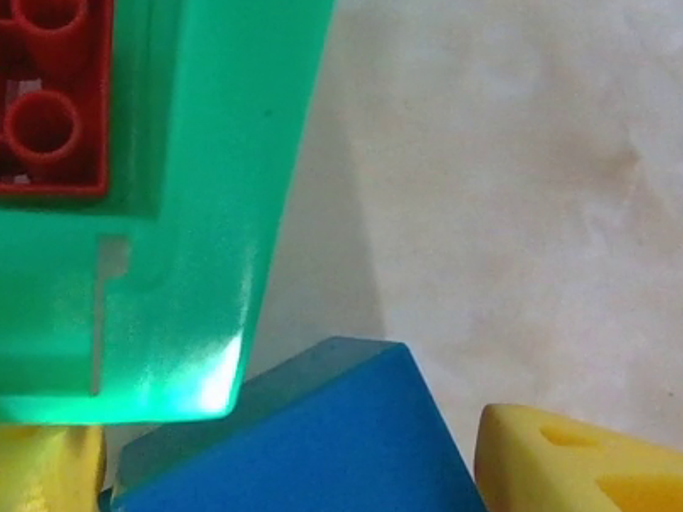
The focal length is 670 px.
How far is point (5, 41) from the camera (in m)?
0.088
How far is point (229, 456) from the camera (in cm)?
7.4
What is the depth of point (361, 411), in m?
0.077
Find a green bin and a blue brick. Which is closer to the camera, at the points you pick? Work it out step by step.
Green bin: at (246, 121), depth ≈ 5.0 cm
Blue brick: at (314, 487), depth ≈ 7.5 cm
Compare the depths: 5.0 < 7.5
Answer: green bin
